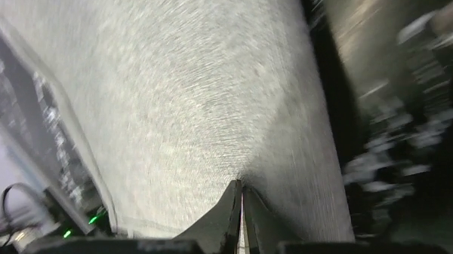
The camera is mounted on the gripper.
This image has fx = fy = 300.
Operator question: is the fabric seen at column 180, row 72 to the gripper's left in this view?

yes

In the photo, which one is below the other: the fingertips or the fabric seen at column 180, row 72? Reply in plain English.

In the photo, the fingertips are below the fabric seen at column 180, row 72.

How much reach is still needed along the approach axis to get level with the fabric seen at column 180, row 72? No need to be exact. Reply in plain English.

In the pointing direction, the distance still to close between the jaws and the fabric seen at column 180, row 72 is 4 cm.

